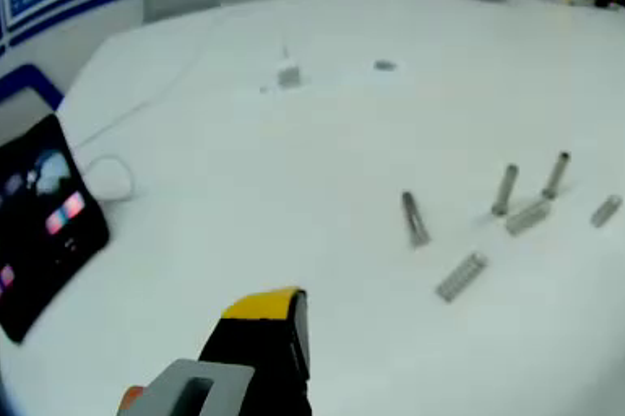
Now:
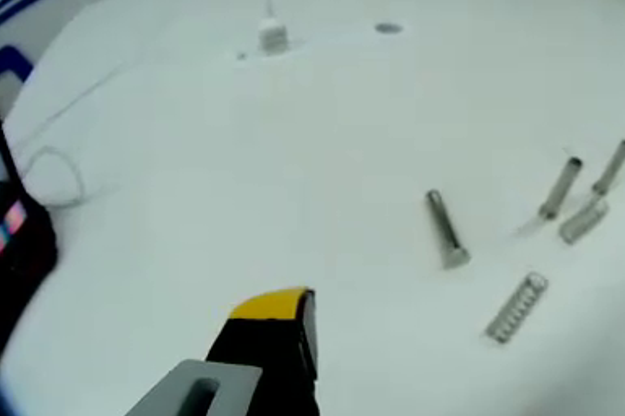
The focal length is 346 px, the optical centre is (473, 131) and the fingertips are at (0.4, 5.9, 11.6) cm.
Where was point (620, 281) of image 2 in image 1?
[557, 266]
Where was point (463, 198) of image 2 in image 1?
[431, 196]
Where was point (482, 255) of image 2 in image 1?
[440, 240]
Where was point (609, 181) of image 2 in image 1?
[555, 187]
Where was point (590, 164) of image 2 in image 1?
[525, 171]
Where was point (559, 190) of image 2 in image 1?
[504, 193]
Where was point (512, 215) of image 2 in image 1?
[470, 210]
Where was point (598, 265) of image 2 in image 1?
[540, 253]
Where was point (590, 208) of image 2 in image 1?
[533, 208]
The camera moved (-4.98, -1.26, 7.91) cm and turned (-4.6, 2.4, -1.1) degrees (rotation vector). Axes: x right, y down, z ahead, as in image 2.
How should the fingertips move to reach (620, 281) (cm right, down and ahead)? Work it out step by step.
Same point in image 1: (557, 266)
Lens distortion: too large to triangulate
Depth ≈ 22.7 cm
Right of the camera ≈ 11.2 cm
Down from the camera ≈ 11.4 cm
Offset = (right, down, depth) - fingertips = (11.2, 11.4, 22.7) - (0.4, 5.9, 11.6) = (10.8, 5.5, 11.1) cm
Would closing now pinch that exact spot? no
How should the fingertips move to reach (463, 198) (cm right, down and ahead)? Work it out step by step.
Same point in image 1: (431, 196)
Lens distortion: small
With the camera's turn undone = (431, 196) rotated by (4.6, -2.4, 1.1) degrees = (416, 167)
Parallax in x = 416 - 463 = -47 px
Pixels from centre = 416 - 473 = -57 px
Depth = (focal length * move right - pixels from centre * move ahead) / parallax = (346 * (-4.98) - (-57) * 7.91) / (-47) = (-1723.08 - (-450.87)) / (-47) = -1272.21 / (-47) = 27.1 cm
Right of the camera = (x - centre x) * depth / focal length = (463 - 473) * 27.1 / 346 = -0.8 cm
Down from the camera = (y - centre y) * depth / focal length = (198 - 131) * 27.1 / 346 = 5.2 cm
Offset = (right, down, depth) - fingertips = (-0.8, 5.2, 27.1) - (0.4, 5.9, 11.6) = (-1.2, -0.7, 15.5) cm
Would closing now pinch that exact spot? no
